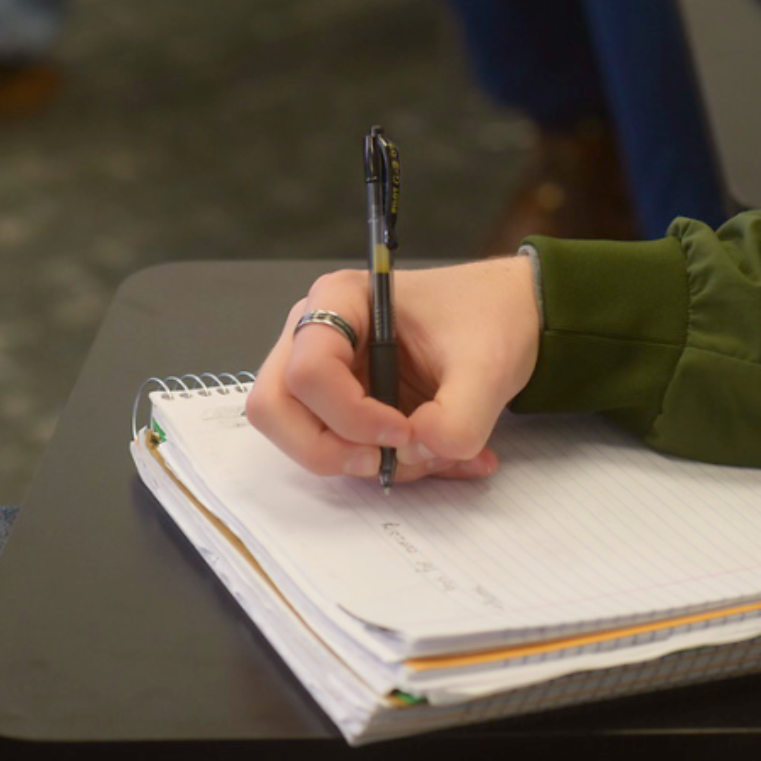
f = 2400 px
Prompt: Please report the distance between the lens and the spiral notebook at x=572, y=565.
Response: Estimated at 80.3 centimeters.

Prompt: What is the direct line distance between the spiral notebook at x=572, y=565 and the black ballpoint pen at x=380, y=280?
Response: About 12.8 centimeters.

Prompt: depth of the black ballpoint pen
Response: The depth is 85.6 centimeters.

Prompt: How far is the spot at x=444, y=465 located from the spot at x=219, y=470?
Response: Roughly 8.0 centimeters in a straight line.

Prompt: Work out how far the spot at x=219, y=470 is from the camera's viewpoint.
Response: 84.9 centimeters, roughly.

